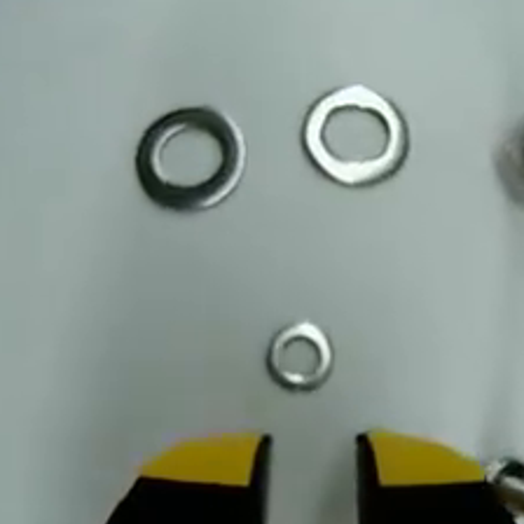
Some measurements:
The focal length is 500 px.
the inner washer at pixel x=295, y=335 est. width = 1.9 cm
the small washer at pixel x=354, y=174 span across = 3.5 cm
